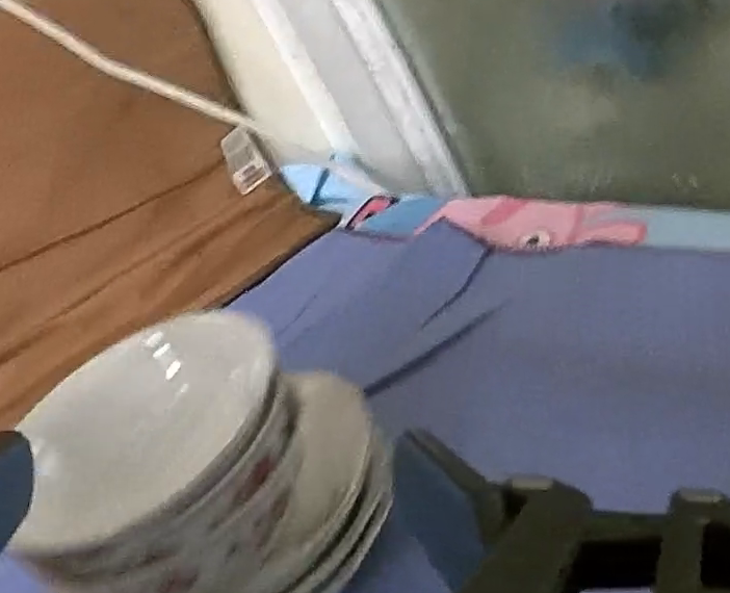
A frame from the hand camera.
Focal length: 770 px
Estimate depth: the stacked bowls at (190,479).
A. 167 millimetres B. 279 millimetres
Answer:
A. 167 millimetres
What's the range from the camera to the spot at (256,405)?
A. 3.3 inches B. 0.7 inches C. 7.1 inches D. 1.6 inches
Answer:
C. 7.1 inches
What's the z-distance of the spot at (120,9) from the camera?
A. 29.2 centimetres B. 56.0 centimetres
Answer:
B. 56.0 centimetres
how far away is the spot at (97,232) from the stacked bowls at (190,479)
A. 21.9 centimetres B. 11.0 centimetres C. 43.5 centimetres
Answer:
C. 43.5 centimetres
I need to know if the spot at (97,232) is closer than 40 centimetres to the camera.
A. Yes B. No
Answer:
B. No
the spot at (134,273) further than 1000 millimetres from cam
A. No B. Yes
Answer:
A. No
